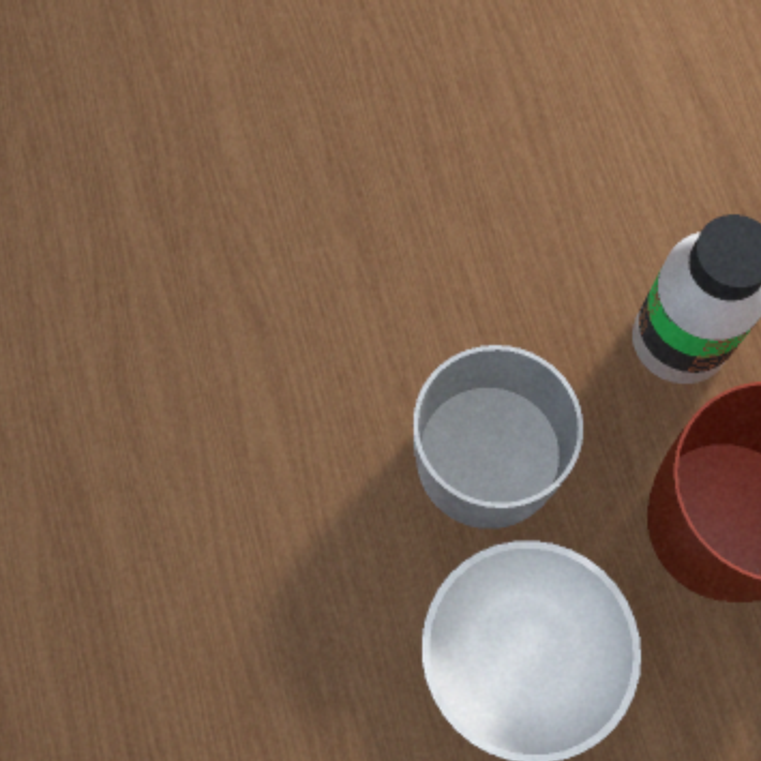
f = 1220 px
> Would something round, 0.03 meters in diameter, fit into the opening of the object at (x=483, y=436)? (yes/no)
Yes.
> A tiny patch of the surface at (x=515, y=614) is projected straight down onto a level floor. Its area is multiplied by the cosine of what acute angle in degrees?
Around 0°.
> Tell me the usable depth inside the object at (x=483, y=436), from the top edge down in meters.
Around 0.04 meters.
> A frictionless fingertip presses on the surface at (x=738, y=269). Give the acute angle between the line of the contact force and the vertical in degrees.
Around 0°.
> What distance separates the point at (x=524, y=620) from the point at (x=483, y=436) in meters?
Around 0.08 meters.
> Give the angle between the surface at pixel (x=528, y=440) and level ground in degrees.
Around 0°.
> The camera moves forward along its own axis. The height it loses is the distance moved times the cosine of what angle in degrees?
Around 19°.
